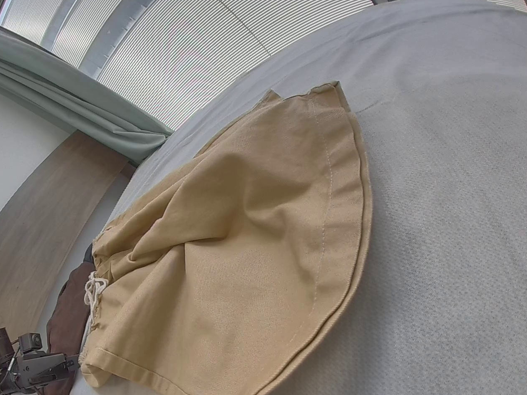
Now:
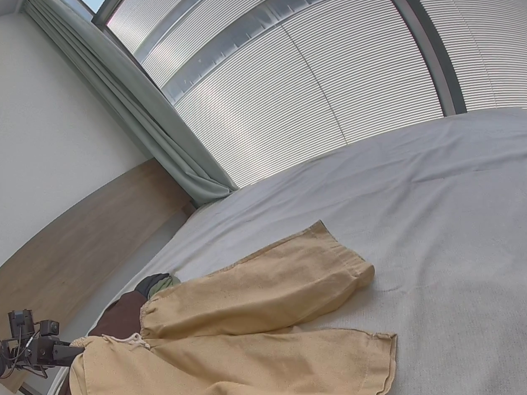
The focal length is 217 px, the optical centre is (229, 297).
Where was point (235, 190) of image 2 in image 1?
[170, 134]
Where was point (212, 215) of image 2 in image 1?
[152, 159]
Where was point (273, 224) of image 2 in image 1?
[211, 132]
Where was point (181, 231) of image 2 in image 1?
[125, 193]
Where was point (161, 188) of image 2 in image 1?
[93, 158]
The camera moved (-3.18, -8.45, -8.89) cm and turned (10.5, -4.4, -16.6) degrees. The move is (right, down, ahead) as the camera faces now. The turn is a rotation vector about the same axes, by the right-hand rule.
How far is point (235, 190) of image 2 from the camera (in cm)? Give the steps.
Match in image 1: (170, 134)
Lens distortion: too large to triangulate
Depth ≈ 127.9 cm
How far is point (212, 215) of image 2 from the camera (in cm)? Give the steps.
Match in image 1: (152, 159)
Lens distortion: too large to triangulate
Depth ≈ 105.9 cm
